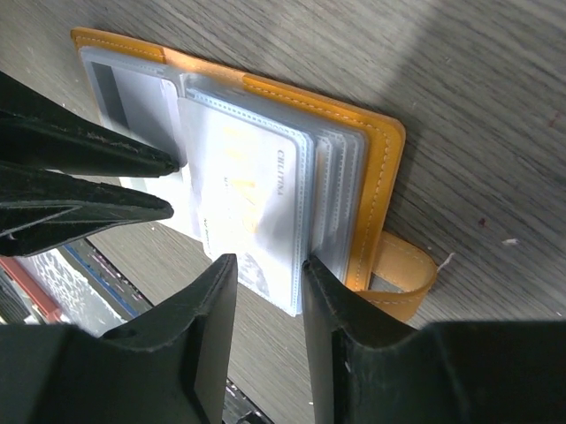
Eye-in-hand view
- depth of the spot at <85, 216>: 6.4 in.
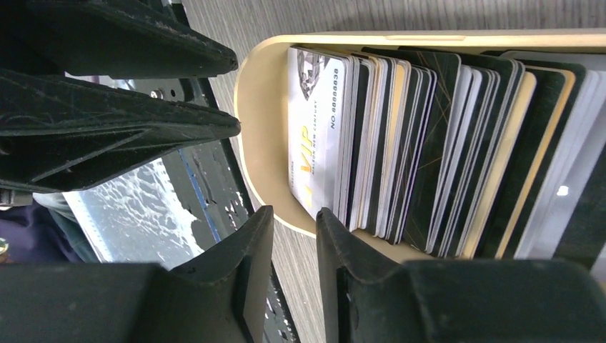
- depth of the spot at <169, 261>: 16.7 in.
